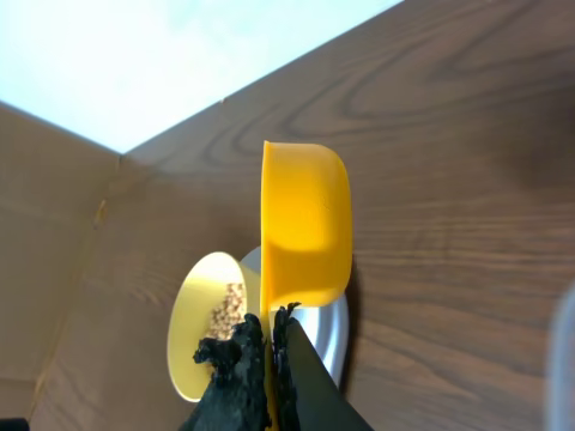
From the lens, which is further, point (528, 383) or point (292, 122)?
point (292, 122)

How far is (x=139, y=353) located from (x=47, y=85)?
0.56 meters

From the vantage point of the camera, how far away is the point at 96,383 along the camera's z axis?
2.116 ft

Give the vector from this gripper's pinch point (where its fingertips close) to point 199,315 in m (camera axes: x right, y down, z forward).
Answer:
(-0.077, 0.061, 0.273)

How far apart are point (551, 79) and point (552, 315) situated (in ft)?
0.50

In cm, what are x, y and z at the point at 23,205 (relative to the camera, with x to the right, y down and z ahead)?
(-62.6, -2.4, 87.0)

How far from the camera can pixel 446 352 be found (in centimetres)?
25.4

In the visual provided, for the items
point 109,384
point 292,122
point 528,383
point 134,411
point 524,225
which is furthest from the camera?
point 109,384

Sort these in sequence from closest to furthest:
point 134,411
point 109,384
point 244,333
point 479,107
1. point 244,333
2. point 479,107
3. point 134,411
4. point 109,384

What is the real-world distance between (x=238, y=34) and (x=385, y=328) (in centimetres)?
39.4

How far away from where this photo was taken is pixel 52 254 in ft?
2.97

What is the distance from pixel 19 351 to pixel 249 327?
1.02 m

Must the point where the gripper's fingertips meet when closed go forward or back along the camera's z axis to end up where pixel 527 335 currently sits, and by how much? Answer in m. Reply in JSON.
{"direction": "forward", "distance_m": 0.132}

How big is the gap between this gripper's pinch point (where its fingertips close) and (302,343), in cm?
2.0

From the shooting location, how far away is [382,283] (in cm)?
30.5

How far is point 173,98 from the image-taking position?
0.68m

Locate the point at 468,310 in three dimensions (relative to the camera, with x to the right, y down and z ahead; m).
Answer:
(0.113, 0.060, 0.253)

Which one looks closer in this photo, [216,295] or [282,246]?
[282,246]

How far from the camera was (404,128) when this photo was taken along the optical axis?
342mm

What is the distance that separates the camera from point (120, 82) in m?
0.66

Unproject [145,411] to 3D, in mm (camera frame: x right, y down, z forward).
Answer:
(-187, 258, 498)

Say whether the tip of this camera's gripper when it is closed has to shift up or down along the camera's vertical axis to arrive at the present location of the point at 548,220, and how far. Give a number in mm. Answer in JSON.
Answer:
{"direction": "up", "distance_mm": 31}

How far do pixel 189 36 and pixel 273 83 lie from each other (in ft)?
0.42

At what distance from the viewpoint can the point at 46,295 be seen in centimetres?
89.0

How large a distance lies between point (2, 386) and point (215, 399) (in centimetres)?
104.9

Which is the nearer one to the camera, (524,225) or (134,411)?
(524,225)

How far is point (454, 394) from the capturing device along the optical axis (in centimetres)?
24.3
